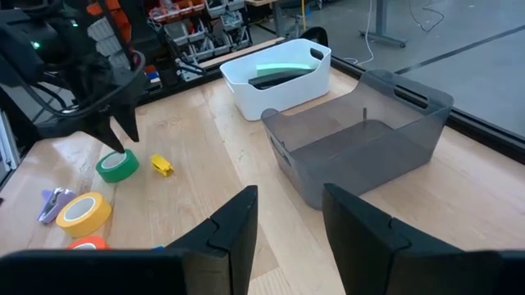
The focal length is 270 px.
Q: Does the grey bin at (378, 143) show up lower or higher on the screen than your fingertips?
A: higher
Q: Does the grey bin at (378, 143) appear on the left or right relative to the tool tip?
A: right
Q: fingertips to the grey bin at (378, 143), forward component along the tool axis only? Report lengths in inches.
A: 6.5
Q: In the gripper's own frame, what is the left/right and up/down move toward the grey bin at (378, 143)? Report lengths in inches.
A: 4.3 right, 1.5 down
